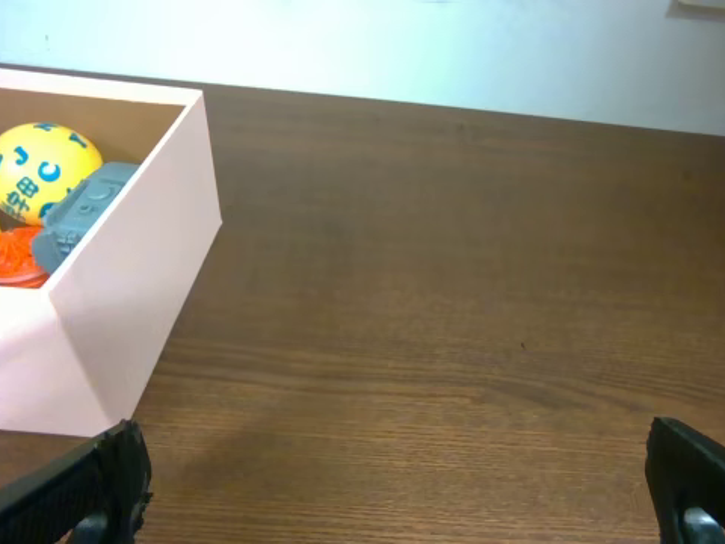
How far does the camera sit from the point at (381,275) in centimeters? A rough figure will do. 35 centimetres
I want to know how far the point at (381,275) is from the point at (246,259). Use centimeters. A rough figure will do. 10 centimetres
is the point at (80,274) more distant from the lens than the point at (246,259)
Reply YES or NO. NO
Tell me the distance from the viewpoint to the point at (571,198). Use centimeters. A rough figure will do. 46 centimetres
